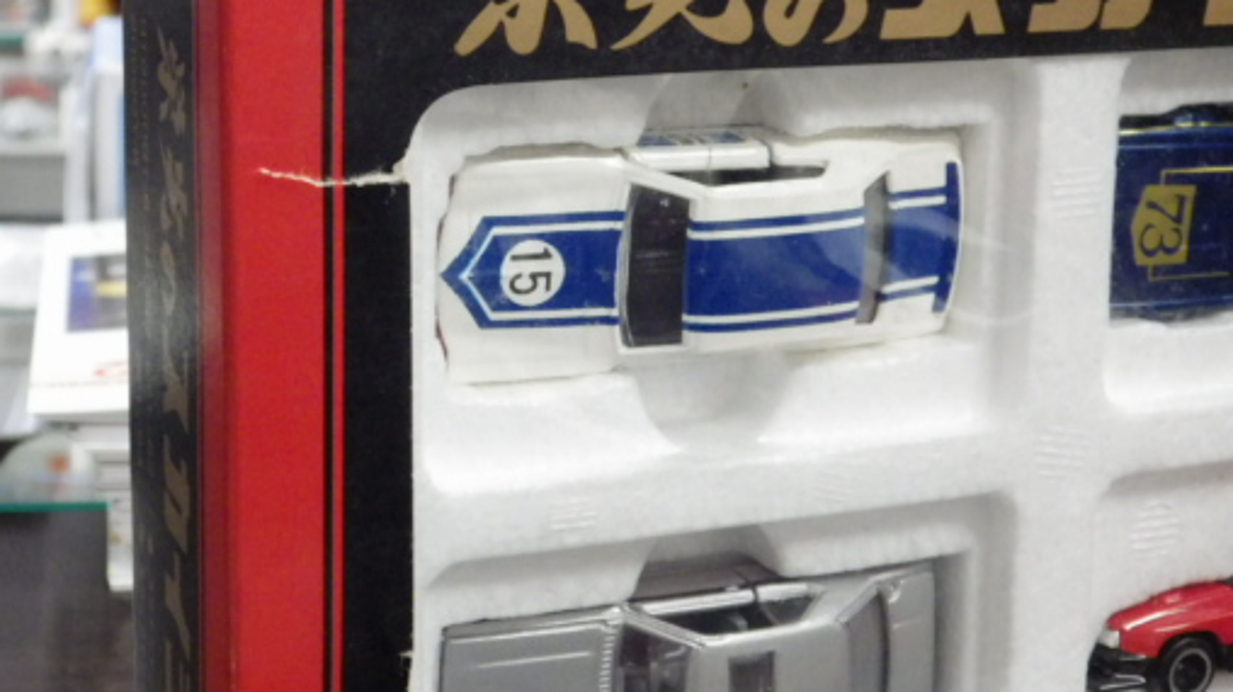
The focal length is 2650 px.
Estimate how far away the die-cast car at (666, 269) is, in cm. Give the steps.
Edges: (439, 275), (961, 216)
Actual span ≈ 6.4 cm
Span in pixels = sqrt((961 - 439)^2 + (275 - 216)^2) = 525 px
Distance from the camera = focal length * actual span / span in pixels = 2650 * 6.4 / 525 = 32.3 cm
